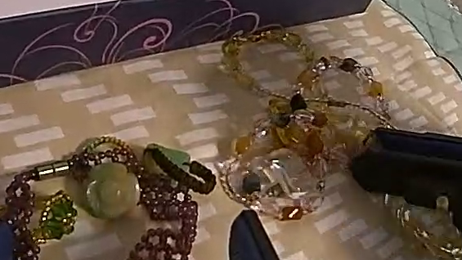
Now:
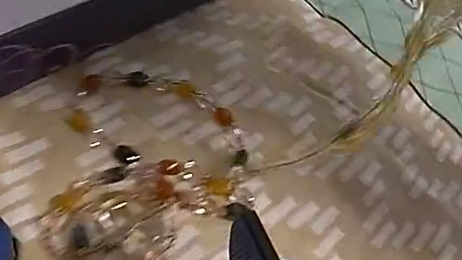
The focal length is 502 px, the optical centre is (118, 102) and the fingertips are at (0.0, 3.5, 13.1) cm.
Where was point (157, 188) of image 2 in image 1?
[316, 154]
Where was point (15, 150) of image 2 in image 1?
[201, 98]
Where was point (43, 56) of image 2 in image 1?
[236, 18]
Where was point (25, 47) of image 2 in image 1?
[229, 4]
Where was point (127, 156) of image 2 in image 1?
[292, 124]
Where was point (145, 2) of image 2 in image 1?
[315, 1]
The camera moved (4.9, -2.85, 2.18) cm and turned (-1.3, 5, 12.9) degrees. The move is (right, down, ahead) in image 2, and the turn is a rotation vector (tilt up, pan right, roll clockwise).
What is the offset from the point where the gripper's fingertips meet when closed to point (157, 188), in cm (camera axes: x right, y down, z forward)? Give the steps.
Match in image 1: (316, 154)
Lens distortion: too large to triangulate
Depth: about 16.5 cm
Right of the camera = (x - centre x) * depth / focal length = (157 - 118) * 16.5 / 502 = 1.3 cm
Down from the camera = (y - centre y) * depth / focal length = (188 - 102) * 16.5 / 502 = 2.8 cm
From the fingertips = (right, down, depth) - fingertips = (1.3, 2.8, 16.5) - (0.0, 3.5, 13.1) = (1.3, -0.7, 3.4) cm
Between the fingers? no
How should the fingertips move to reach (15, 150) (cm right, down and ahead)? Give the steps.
Match in image 1: (201, 98)
Lens distortion: small
With the camera's turn undone = (201, 98) rotated by (1.3, -5, -12.9) degrees = (153, 73)
Parallax in x = 153 - 15 = 138 px
Pixels from centre = 153 - 118 = 35 px
Depth = (focal length * move right - pixels from centre * move ahead) / parallax = (502 * 4.9 - 35 * 2.18) / 138 = (2459.8 - 76.3) / 138 = 2383.5 / 138 = 17.3 cm
Right of the camera = (x - centre x) * depth / focal length = (15 - 118) * 17.3 / 502 = -3.5 cm
Down from the camera = (y - centre y) * depth / focal length = (150 - 102) * 17.3 / 502 = 1.7 cm
From the fingertips = (right, down, depth) - fingertips = (-3.5, 1.7, 17.3) - (0.0, 3.5, 13.1) = (-3.5, -1.8, 4.2) cm
Between the fingers? no
